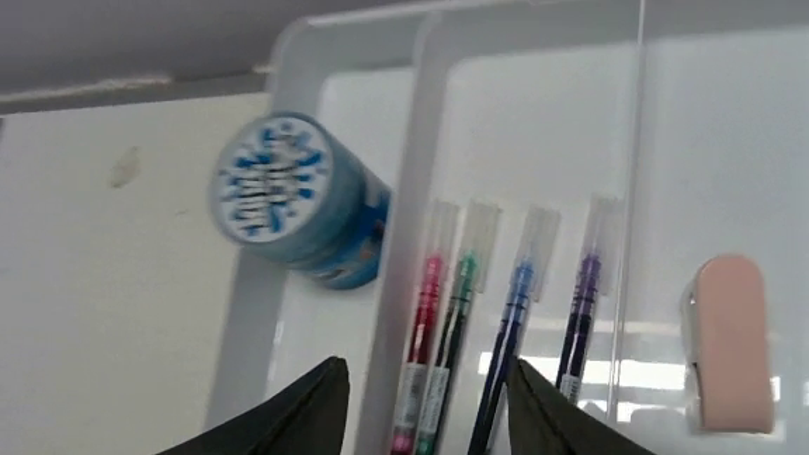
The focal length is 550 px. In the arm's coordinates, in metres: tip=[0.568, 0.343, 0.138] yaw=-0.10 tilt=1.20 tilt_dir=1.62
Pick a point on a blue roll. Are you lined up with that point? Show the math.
Blue roll: pixel (297, 209)
Spot straight below the gripper: (522, 412)
Error right in the picture ≈ -0.075 m
Error up in the picture ≈ 0.079 m
Picture right, in the arm's axes = (cos(yaw), sin(yaw)) = (cos(-0.10), sin(-0.10)) = (0.995, -0.100)
Picture up, in the arm's axes = (-sin(yaw), cos(yaw)) = (0.100, 0.995)
Move = error right * picture right + error up * picture up = -0.075 * (0.995, -0.100) + 0.079 * (0.100, 0.995) = (-0.067, 0.086) m
Target = tip + move = (0.568, 0.343) + (-0.067, 0.086) = (0.501, 0.429) m
Length of the move = sqrt((-0.067)^2 + 0.086^2) = 0.109 m
Lined up (within 0.02 m)? 0.109 >= 0.02, so no
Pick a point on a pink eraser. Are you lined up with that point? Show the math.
Pink eraser: pixel (732, 343)
Spot straight below the gripper: (522, 412)
Error right in the picture ≈ 0.085 m
Error up in the picture ≈ 0.019 m
Picture right, in the arm's axes = (cos(yaw), sin(yaw)) = (cos(-0.10), sin(-0.10)) = (0.995, -0.100)
Picture up, in the arm's axes = (-sin(yaw), cos(yaw)) = (0.100, 0.995)
Move = error right * picture right + error up * picture up = 0.085 * (0.995, -0.100) + 0.019 * (0.100, 0.995) = (0.086, 0.010) m
Target = tip + move = (0.568, 0.343) + (0.086, 0.010) = (0.654, 0.353) m
Length of the move = sqrt(0.086^2 + 0.010^2) = 0.087 m
Lined up (within 0.02 m)? 0.087 >= 0.02, so no
